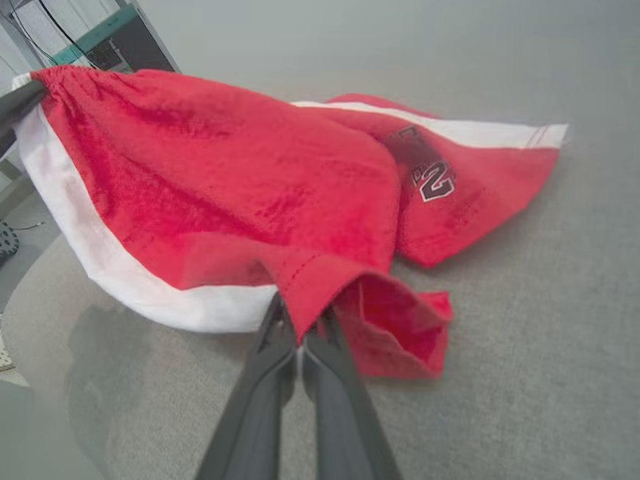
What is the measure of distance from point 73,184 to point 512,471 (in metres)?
0.270

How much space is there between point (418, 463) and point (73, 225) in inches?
8.80

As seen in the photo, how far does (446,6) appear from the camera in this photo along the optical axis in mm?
607

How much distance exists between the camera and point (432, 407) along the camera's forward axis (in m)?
0.179

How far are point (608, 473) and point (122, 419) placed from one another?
299 mm

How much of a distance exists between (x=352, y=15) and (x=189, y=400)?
0.702 metres

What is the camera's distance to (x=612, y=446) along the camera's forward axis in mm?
144

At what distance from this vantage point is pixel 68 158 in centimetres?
20.3

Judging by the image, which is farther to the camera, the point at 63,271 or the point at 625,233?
the point at 63,271

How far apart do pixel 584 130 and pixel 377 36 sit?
51.3cm

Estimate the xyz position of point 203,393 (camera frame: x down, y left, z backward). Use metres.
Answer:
(0.108, 0.082, -0.240)

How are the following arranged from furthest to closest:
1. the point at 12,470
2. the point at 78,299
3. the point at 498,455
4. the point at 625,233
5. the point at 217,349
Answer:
the point at 12,470 > the point at 78,299 > the point at 217,349 > the point at 625,233 > the point at 498,455

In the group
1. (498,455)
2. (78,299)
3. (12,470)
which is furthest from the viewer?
(12,470)

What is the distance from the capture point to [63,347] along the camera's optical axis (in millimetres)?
345

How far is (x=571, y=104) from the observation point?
1.025 feet

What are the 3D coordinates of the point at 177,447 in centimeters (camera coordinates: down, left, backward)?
(14.0, 9.6, -22.4)

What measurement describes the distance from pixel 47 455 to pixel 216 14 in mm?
1014

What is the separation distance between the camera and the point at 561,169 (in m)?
0.256

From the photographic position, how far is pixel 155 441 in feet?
0.767

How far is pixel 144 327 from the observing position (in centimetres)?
30.7

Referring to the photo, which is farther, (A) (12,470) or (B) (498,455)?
(A) (12,470)

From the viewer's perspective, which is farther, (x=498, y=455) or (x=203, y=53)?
(x=203, y=53)

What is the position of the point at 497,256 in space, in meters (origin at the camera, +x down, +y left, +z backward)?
(0.010, -0.107, -0.223)
